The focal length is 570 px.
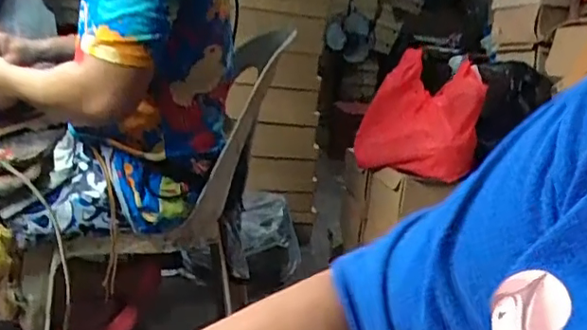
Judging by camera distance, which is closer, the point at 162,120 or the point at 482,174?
the point at 482,174

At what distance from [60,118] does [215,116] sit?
265 mm

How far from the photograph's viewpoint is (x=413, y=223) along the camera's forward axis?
0.313 metres

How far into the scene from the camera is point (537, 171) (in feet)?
0.721

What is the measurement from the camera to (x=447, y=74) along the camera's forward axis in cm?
261.7

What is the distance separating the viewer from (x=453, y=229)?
10.05 inches

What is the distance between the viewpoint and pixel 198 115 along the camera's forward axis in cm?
98.6

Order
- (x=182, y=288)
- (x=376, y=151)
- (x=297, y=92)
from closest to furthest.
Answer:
(x=376, y=151) < (x=182, y=288) < (x=297, y=92)

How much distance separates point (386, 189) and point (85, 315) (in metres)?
0.652

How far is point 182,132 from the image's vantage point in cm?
102.7

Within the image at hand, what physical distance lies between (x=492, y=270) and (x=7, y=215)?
846 mm

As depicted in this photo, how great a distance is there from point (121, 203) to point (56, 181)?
10.6 cm

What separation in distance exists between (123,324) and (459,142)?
774mm

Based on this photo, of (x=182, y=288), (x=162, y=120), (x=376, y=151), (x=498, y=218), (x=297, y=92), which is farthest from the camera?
(x=297, y=92)

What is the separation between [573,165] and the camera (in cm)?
20.5

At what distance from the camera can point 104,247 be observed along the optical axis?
0.987m

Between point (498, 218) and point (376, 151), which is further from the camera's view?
point (376, 151)

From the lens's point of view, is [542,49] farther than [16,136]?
Yes

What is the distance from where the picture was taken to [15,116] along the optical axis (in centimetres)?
101.3

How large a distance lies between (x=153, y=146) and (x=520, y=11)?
0.899m

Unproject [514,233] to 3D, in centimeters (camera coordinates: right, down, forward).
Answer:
(8.6, 2.7, 22.4)

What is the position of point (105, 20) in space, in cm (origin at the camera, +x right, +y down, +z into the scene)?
(-26.3, -20.2, 80.2)

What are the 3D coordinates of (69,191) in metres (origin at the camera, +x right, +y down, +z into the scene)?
(-0.357, 0.041, 0.914)
